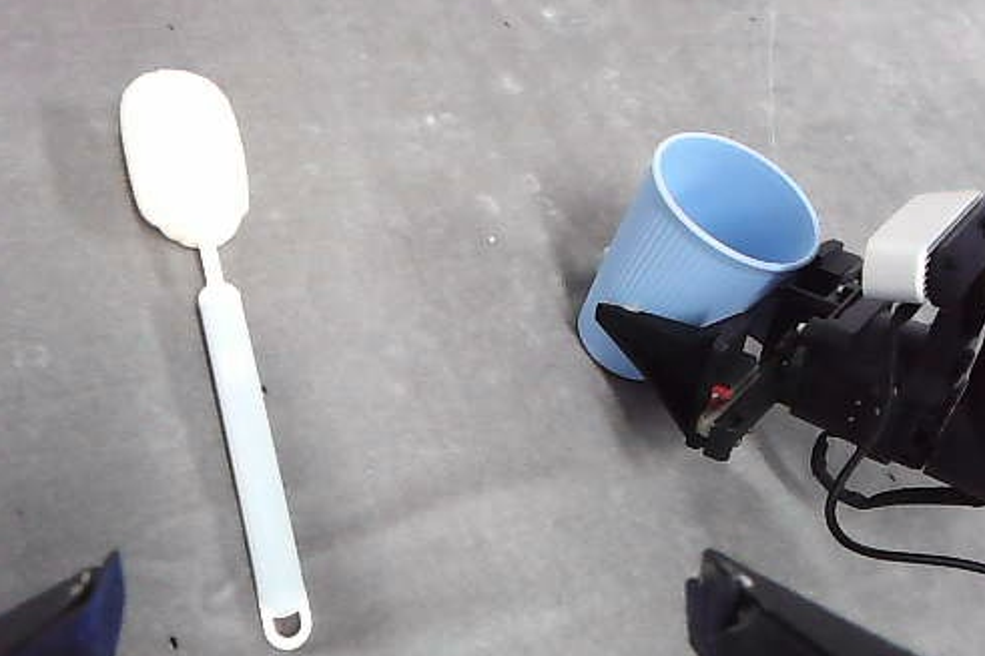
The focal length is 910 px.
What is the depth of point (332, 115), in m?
0.53
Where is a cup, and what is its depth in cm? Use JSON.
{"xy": [697, 249], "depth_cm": 38.4}
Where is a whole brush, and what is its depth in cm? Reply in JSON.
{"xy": [245, 422], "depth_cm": 39.0}
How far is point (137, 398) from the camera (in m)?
0.40
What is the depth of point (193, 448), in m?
0.39
